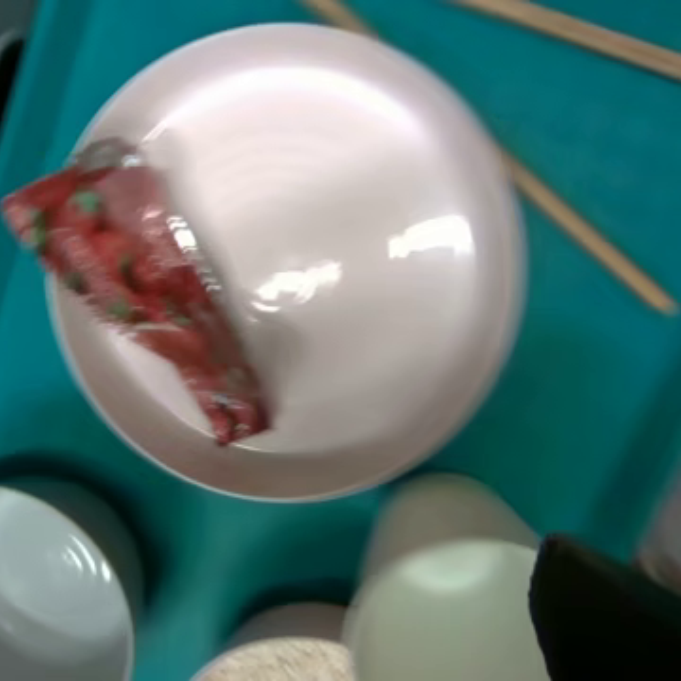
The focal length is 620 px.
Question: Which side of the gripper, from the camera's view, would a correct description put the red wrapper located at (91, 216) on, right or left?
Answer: left

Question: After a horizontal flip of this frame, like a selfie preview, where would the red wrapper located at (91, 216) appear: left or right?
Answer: right

